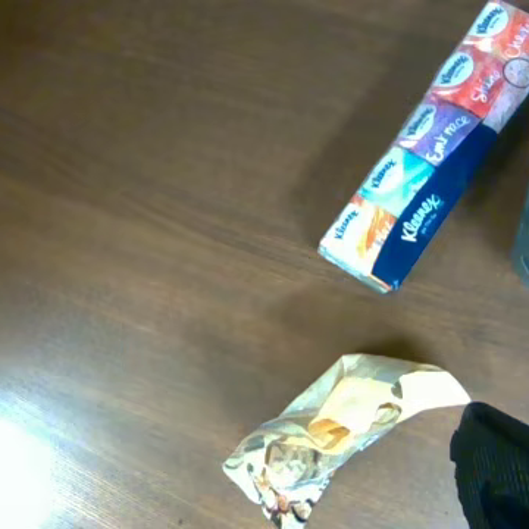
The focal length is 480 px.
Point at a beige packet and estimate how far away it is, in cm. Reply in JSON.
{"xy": [372, 390], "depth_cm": 36.8}
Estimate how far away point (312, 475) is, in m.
0.368
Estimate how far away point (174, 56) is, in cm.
51.7
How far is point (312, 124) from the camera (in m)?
0.479
